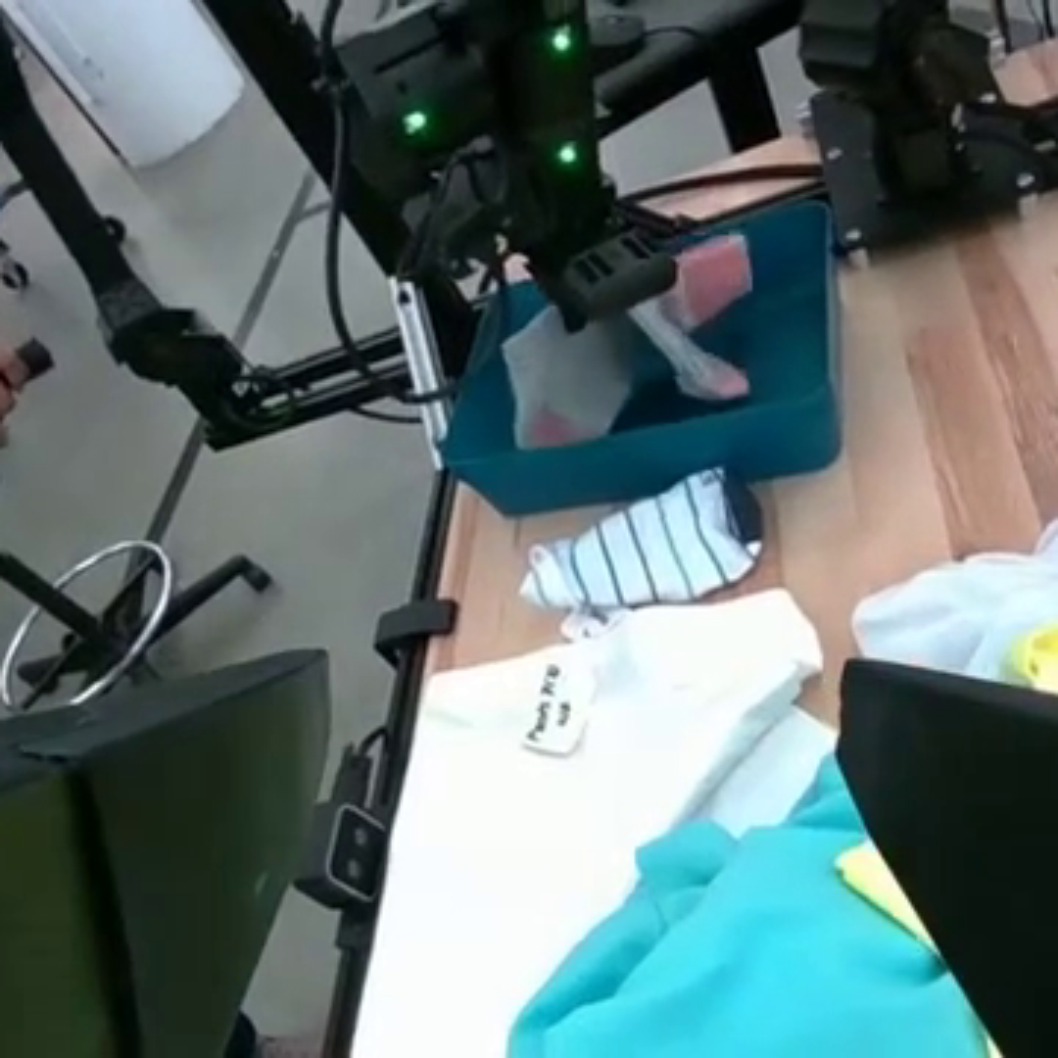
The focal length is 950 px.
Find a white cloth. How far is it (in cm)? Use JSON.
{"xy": [524, 821], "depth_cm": 50.8}
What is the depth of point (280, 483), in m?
2.431
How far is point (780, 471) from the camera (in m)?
0.577
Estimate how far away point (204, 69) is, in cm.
450.7
